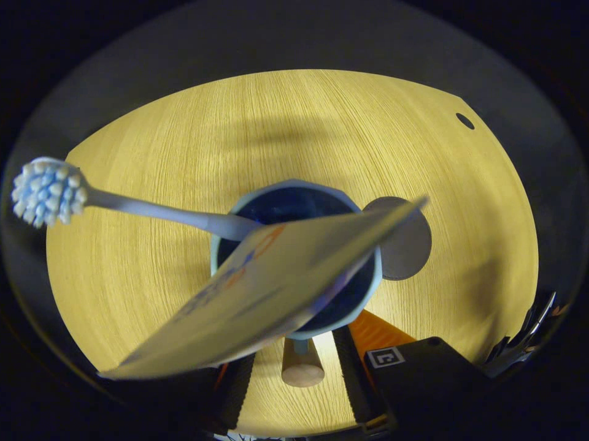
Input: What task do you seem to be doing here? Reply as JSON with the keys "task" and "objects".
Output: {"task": "handling toiletries at a cup", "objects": ["toothbrush", "toothpaste-like tube", "blue cup"]}
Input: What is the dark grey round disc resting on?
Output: The wood-grain tabletop
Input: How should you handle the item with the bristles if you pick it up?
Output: Hold the handle, avoid the bristles
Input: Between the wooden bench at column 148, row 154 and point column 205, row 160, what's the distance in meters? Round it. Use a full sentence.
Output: The vector from the wooden bench at column 148, row 154 to point column 205, row 160 has a length of 0.12 metres.
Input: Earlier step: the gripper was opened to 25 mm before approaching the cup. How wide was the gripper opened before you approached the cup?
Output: 25 mm
